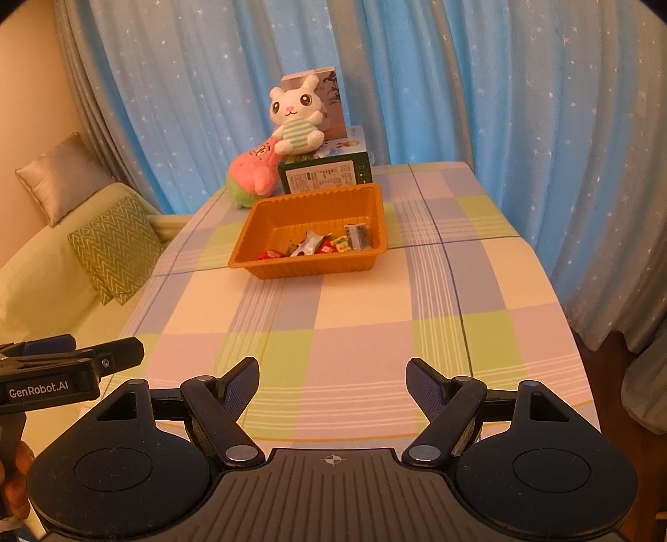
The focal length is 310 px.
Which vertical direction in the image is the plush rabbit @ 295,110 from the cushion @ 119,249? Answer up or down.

Up

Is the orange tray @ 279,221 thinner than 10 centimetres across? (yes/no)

No

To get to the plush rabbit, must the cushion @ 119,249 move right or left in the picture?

Right

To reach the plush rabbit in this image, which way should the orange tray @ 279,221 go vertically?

Up

